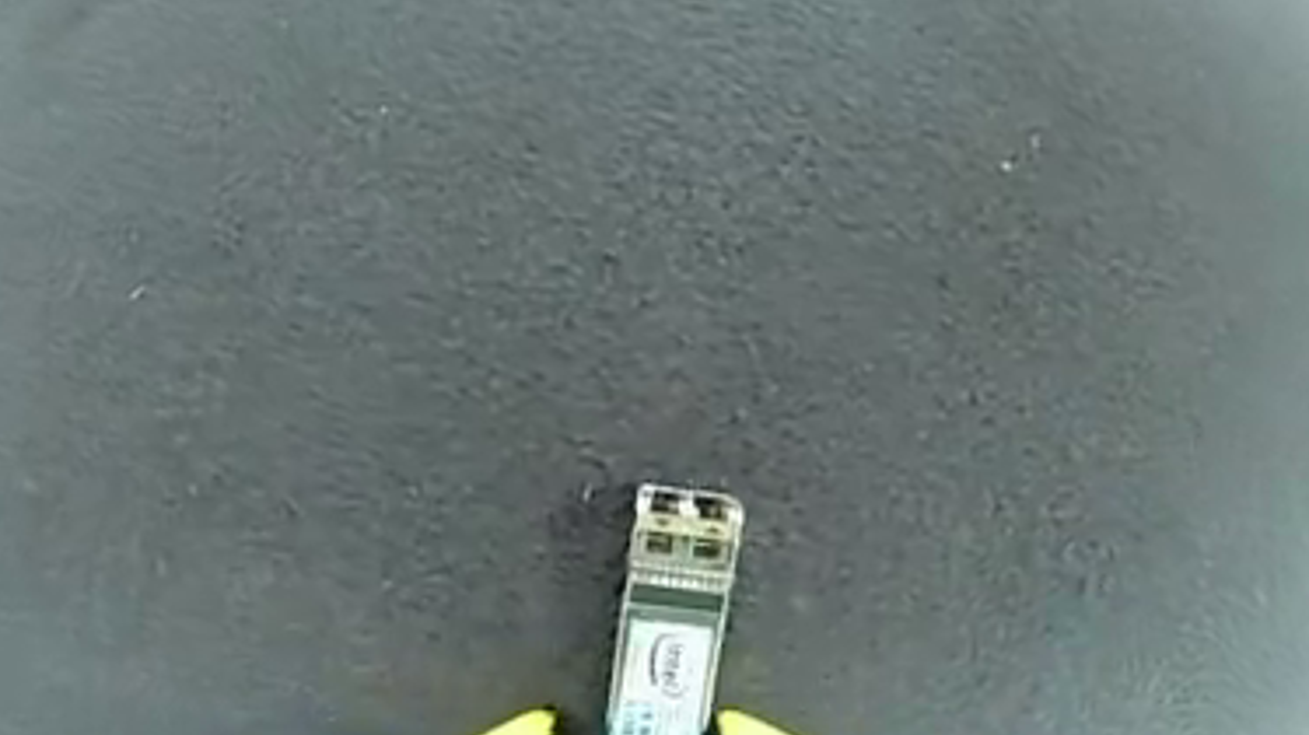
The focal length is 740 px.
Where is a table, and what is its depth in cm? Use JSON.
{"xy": [533, 110], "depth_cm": 10.3}
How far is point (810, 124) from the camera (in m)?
0.10
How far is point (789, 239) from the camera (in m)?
0.10
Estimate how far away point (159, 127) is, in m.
0.10
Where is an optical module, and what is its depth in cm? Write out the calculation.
Pixel: (659, 698)
Edge pixels: (615, 673), (715, 686)
Apparent span = √((715 - 615)² + (686 - 673)²) = 101 px
Real span ≈ 1.4 cm
Distance from the camera = focal length × real span / apparent span = 740 × 1.4 / 101 = 10.3 cm
